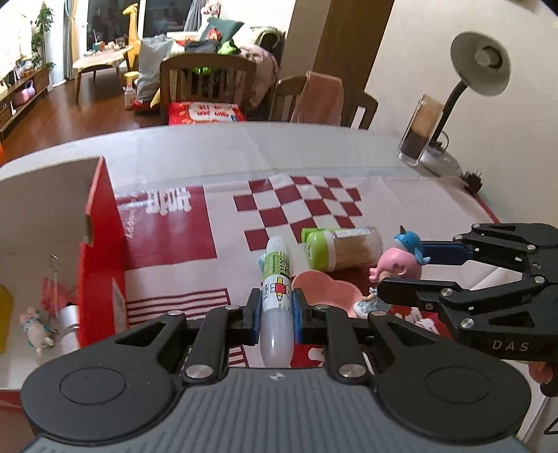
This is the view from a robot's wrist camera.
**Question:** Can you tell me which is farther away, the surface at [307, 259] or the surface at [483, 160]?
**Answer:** The surface at [483, 160]

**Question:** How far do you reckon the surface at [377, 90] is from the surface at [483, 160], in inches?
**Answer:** 23.5 inches

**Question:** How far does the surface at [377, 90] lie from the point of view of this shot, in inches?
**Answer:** 39.1 inches

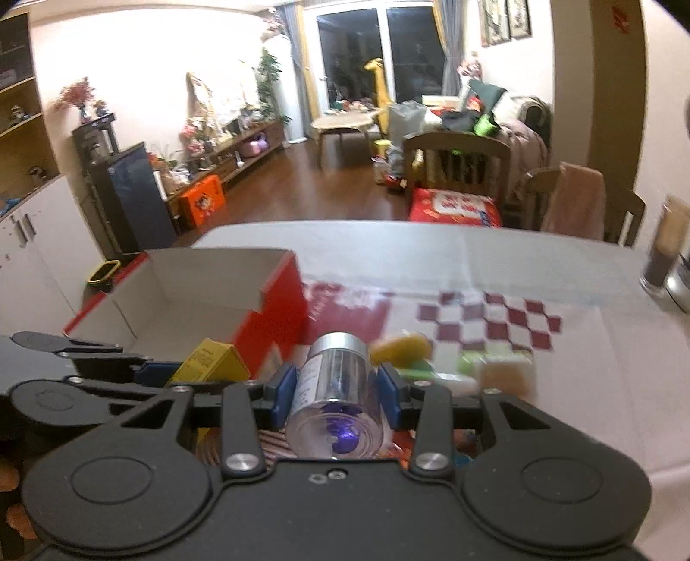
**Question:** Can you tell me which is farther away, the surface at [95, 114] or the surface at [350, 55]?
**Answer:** The surface at [350, 55]

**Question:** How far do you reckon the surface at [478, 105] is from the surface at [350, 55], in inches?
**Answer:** 96.4 inches

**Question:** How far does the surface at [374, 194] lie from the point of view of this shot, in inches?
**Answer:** 101.0 inches

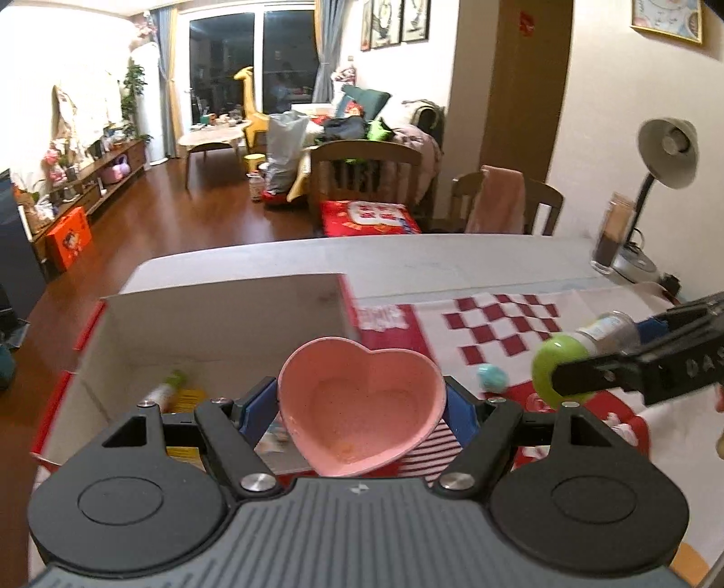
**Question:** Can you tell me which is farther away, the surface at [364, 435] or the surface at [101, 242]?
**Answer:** The surface at [101, 242]

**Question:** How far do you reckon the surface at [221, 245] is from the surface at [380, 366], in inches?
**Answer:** 84.4 inches

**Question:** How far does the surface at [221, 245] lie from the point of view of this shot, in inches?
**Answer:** 81.1 inches

